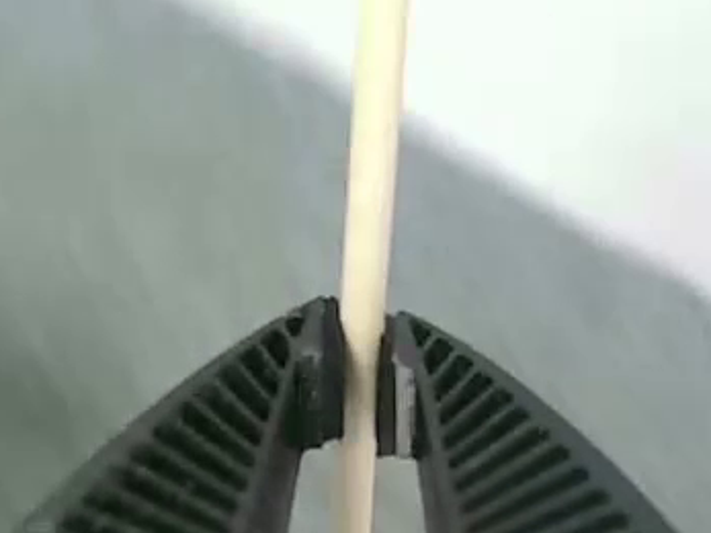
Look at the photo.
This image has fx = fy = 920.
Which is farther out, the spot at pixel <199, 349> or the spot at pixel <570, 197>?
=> The spot at pixel <570, 197>, it's more distant.
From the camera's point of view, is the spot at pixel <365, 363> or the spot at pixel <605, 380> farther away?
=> The spot at pixel <605, 380> lies farther out.
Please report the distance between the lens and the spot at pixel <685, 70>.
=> About 18.2 in.
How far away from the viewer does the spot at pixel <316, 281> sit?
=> Somewhere near 18.2 in.
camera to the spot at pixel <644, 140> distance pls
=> The camera is 19.4 in from the spot at pixel <644, 140>.
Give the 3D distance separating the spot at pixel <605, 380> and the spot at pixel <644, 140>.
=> 5.2 in
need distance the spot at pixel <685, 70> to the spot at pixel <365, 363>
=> About 15.2 in.
